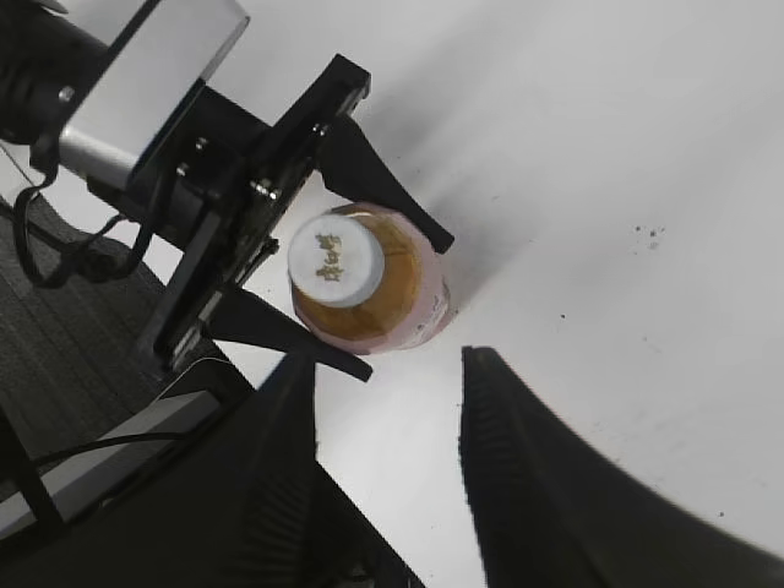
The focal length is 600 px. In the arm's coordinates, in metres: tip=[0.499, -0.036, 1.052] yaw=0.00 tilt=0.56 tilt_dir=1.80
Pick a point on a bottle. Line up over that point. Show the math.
Bottle: pixel (369, 288)
Where the gripper would land: (441, 358)
Offset right in the image ≈ -0.016 m
Offset up in the image ≈ 0.029 m
Image right, in the arm's axes = (cos(yaw), sin(yaw)) = (cos(0.00), sin(0.00)) = (1.000, 0.000)
Image up, in the arm's axes = (-sin(yaw), cos(yaw)) = (0.000, 1.000)
Move = offset right × image right + offset up × image up = -0.016 × (1.000, 0.000) + 0.029 × (0.000, 1.000) = (-0.016, 0.029) m
Target = tip + move = (0.499, -0.036) + (-0.016, 0.029) = (0.483, -0.007) m
Distance to move = √((-0.016)² + 0.029²) = 0.033 m
Lined up before the move (within 0.02 m)? 0.033 ≥ 0.02, so no
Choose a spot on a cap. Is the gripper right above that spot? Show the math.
Cap: pixel (336, 256)
Where the gripper would land: (441, 358)
Offset right in the image ≈ -0.026 m
Offset up in the image ≈ 0.039 m
Image right, in the arm's axes = (cos(yaw), sin(yaw)) = (cos(0.00), sin(0.00)) = (1.000, 0.000)
Image up, in the arm's axes = (-sin(yaw), cos(yaw)) = (0.000, 1.000)
Move = offset right × image right + offset up × image up = -0.026 × (1.000, 0.000) + 0.039 × (0.000, 1.000) = (-0.026, 0.039) m
Target = tip + move = (0.499, -0.036) + (-0.026, 0.039) = (0.473, 0.003) m
Distance to move = √((-0.026)² + 0.039²) = 0.047 m
Lined up (within 0.02 m)? 0.047 ≥ 0.02, so no
